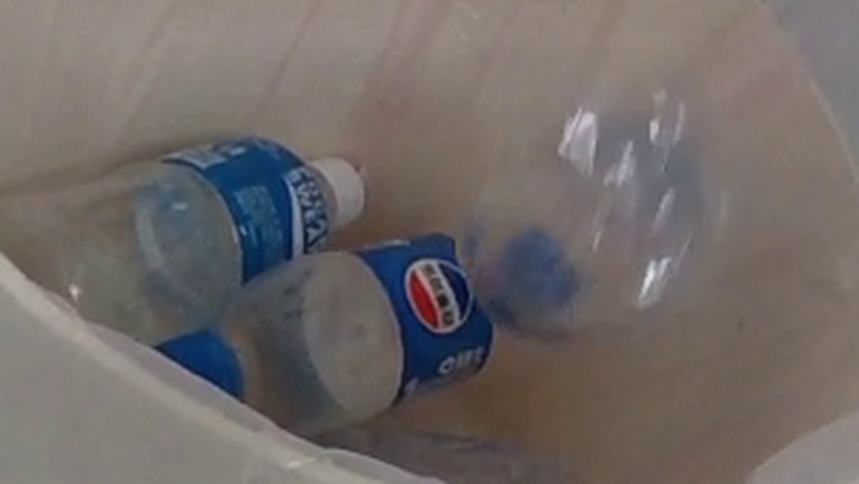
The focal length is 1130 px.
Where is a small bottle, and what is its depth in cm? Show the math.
Position in the image: (339, 333)
Edge pixels: (293, 261), (359, 419)
Size in pixels = sqrt((359 - 293)**2 + (419 - 261)**2) = 171 px
Actual size ~ 5.6 cm
Depth = focal length * actual size / size in pixels = 1130 * 5.6 / 171 = 37.0 cm
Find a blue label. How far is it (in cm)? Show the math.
Position in the image: (448, 339)
Edge pixels: (411, 242), (451, 382)
Size in pixels = sqrt((451 - 411)**2 + (382 - 242)**2) = 146 px
Actual size ~ 4.9 cm
Depth = focal length * actual size / size in pixels = 1130 * 4.9 / 146 = 37.9 cm
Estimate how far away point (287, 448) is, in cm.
14.5
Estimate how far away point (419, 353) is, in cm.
36.8
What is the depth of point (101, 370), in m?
0.146
